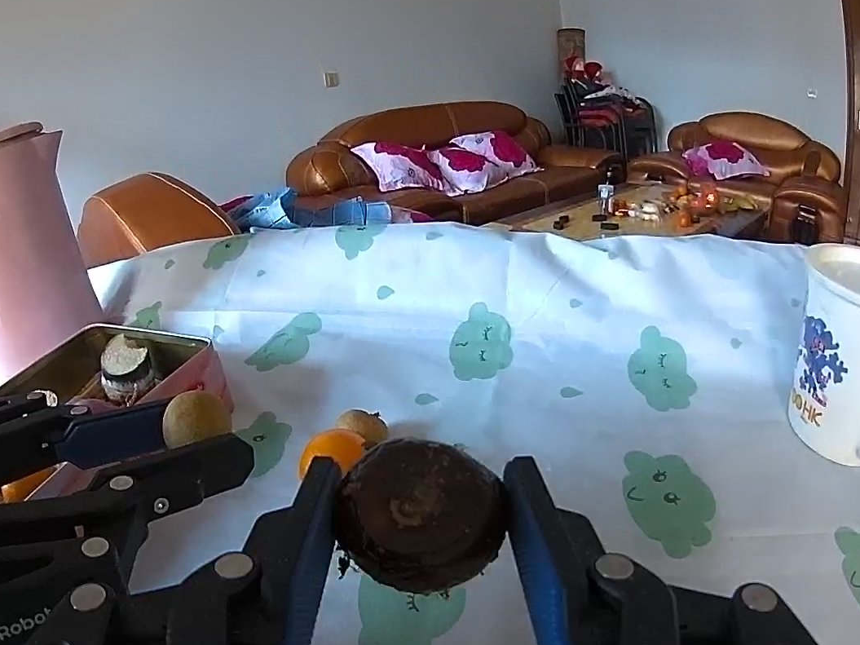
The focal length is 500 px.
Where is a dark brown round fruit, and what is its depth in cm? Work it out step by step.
Location: (420, 518)
Edge pixels: (337, 499), (504, 534)
Span in pixels = sqrt((504 - 337)^2 + (534 - 499)^2) = 171 px
Actual span ≈ 3.7 cm
Distance = focal length * actual span / span in pixels = 500 * 3.7 / 171 = 10.8 cm
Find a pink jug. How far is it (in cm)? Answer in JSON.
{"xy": [7, 227], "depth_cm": 31.0}
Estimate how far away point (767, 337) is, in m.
0.273
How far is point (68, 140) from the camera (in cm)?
183.8
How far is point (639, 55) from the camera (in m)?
3.456
